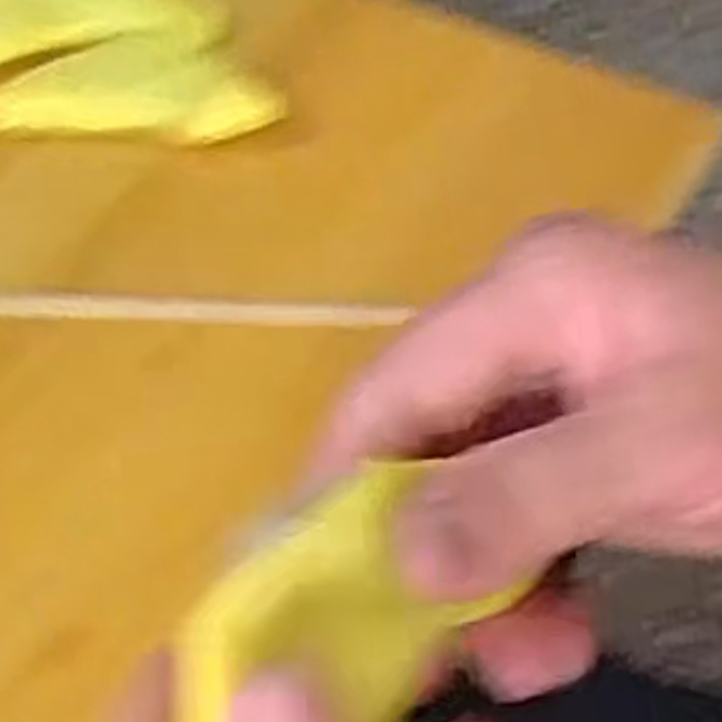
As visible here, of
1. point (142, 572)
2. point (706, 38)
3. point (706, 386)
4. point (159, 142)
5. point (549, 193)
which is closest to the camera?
point (706, 386)

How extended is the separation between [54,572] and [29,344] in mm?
81

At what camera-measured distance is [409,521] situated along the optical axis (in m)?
0.238

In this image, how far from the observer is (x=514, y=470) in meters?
0.246

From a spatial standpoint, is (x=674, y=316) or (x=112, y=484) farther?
(x=112, y=484)

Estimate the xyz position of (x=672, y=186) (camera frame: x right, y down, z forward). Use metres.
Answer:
(0.124, -0.069, 0.575)

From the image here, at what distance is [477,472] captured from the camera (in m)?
0.245

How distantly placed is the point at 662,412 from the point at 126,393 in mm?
228

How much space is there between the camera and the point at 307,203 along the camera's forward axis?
0.540m

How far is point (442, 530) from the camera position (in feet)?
0.781

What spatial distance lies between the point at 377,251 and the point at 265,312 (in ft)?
0.362

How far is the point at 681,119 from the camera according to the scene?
56.2 cm

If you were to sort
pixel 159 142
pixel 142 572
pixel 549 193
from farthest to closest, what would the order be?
pixel 549 193 → pixel 159 142 → pixel 142 572

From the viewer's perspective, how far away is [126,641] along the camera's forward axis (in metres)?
0.394

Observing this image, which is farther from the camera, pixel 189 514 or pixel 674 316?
pixel 189 514

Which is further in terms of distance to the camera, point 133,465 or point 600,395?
point 133,465

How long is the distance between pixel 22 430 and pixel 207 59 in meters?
0.172

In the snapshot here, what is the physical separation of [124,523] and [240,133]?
0.164 metres

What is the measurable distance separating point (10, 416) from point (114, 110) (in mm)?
136

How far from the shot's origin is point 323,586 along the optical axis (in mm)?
231

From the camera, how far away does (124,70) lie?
0.528 m

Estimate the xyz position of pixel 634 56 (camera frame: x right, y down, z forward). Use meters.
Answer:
(0.264, -0.292, 1.394)

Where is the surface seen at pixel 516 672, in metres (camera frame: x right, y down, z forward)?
(0.030, 0.059, 0.267)
